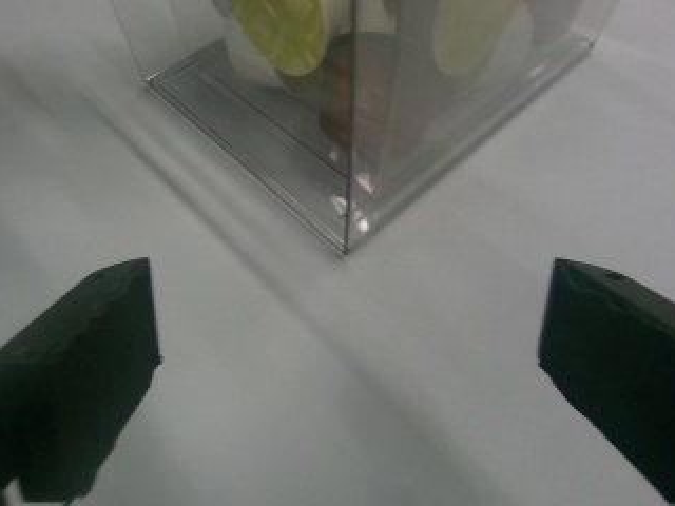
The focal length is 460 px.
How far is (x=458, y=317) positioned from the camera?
172 mm

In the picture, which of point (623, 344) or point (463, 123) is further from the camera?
point (463, 123)

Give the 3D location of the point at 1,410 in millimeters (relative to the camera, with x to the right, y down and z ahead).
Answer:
(-45, 21, 58)

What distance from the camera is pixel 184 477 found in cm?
14.2

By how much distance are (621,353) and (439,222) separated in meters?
0.123

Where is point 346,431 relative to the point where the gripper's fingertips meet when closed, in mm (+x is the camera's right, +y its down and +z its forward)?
(2, 52, 38)

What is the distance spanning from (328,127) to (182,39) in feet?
0.346

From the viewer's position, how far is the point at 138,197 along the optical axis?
201 mm

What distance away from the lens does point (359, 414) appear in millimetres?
153

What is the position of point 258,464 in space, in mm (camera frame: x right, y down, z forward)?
(-25, 68, 144)

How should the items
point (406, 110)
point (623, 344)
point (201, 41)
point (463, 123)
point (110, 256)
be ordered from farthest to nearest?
point (201, 41) → point (463, 123) → point (110, 256) → point (406, 110) → point (623, 344)

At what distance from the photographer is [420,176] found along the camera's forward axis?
20.3 cm

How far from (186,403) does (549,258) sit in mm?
147

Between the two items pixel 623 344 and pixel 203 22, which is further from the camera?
pixel 203 22

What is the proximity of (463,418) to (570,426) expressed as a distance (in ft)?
0.112

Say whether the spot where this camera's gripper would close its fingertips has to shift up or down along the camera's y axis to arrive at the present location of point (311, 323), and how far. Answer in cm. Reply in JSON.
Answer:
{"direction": "down", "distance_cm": 2.0}

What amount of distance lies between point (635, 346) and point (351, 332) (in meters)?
0.105

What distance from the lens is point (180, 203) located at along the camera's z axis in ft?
0.655

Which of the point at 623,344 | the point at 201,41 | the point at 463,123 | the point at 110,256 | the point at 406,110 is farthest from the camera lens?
the point at 201,41

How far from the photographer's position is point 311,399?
6.12 inches

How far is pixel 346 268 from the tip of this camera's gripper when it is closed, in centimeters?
7.0

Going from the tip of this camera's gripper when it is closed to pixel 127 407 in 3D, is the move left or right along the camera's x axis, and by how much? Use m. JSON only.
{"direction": "left", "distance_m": 0.039}

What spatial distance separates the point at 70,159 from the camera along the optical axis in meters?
0.214

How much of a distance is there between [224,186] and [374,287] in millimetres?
83

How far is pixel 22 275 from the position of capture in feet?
0.589

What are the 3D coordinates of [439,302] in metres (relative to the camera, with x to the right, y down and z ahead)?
(0.038, 0.019, 0.175)

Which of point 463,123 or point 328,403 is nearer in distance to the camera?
point 328,403
